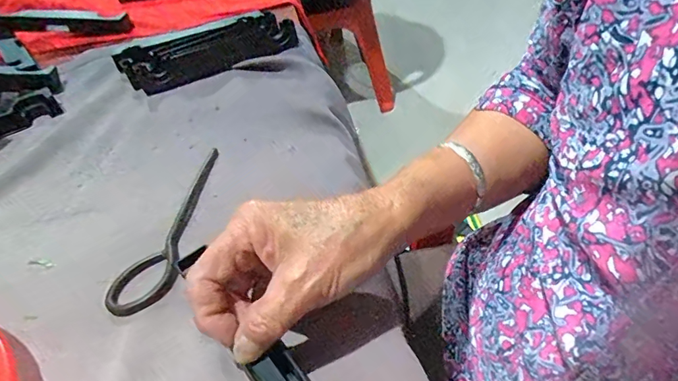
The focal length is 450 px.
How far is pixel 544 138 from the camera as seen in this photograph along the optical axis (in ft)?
1.032

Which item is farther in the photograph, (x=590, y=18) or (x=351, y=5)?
(x=351, y=5)

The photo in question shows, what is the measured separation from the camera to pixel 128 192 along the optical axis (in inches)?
16.35

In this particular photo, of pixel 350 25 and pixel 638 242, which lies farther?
pixel 350 25

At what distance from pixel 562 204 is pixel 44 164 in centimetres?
46.4

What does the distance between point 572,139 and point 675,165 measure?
7.3cm

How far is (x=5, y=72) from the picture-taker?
1.813 feet

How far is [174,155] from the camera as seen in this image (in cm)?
45.0

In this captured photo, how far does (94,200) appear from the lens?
41.3 centimetres

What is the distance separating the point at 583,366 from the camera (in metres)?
0.204

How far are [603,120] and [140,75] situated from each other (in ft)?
1.628

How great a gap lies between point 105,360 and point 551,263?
279 mm

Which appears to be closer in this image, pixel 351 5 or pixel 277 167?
pixel 277 167

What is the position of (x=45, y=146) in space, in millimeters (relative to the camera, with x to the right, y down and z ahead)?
(-299, -45, 478)

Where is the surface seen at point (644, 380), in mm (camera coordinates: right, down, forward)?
(137, 85, 192)

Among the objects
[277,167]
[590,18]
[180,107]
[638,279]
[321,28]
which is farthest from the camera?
[321,28]

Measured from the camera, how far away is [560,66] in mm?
290

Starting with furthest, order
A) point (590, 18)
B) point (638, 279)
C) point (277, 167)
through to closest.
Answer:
point (277, 167)
point (590, 18)
point (638, 279)

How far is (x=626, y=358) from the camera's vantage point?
19.8 centimetres

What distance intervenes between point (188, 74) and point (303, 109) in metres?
0.171

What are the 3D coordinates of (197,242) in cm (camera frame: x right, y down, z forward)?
(-11.9, 4.4, 38.3)

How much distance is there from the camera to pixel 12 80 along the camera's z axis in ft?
1.781

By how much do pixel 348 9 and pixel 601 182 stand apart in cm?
118.5
